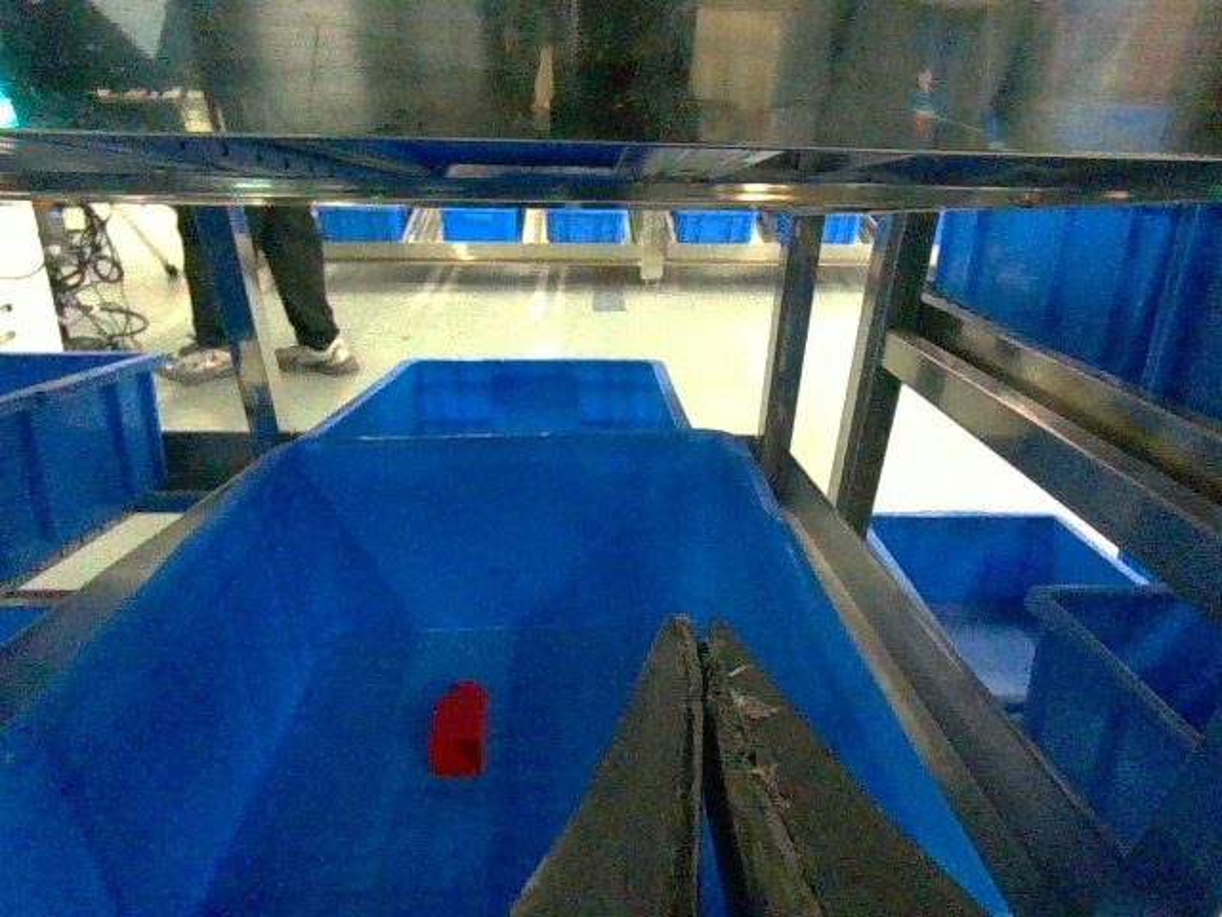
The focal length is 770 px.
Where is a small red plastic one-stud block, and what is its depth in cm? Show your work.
Pixel: (461, 717)
Endpoints: (456, 776), (459, 683)
Apparent size = √((459 − 456)² + (776 − 683)²) = 93 px
Physical size ≈ 5.8 cm
Depth = focal length × physical size ÷ apparent size = 770 × 5.8 ÷ 93 = 48.0 cm
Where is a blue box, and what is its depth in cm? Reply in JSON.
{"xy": [83, 453], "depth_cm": 84.9}
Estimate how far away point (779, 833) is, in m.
0.071
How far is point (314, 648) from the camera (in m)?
0.547
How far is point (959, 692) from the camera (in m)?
0.533
